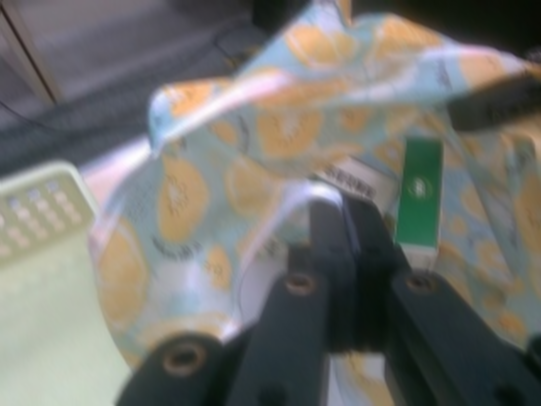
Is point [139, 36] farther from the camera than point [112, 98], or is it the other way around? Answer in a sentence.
From the camera's viewpoint, the farther of point [139, 36] and point [112, 98] is point [139, 36].
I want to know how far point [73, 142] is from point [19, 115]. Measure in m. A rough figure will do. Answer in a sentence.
The Euclidean distance from point [73, 142] to point [19, 115] measures 0.2m.
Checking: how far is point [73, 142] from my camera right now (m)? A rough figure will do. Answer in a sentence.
Seen from the camera, point [73, 142] lies at a depth of 1.3m.
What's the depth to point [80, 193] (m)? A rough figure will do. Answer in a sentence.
Point [80, 193] is at a depth of 0.3m.
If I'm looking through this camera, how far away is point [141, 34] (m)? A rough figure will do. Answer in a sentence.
From where the picture was taken, point [141, 34] is about 1.7m away.
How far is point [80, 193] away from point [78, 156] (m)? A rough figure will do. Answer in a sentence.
A string stretched from point [80, 193] to point [78, 156] would measure 1.1m.
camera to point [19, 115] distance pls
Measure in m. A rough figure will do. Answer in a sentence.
The z-distance from the camera to point [19, 115] is 1.4m.
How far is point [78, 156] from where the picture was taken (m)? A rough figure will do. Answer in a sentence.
The camera is separated from point [78, 156] by 1.3m.
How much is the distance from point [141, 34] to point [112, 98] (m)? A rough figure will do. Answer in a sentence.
Point [112, 98] lies at a distance from point [141, 34] of about 0.4m.
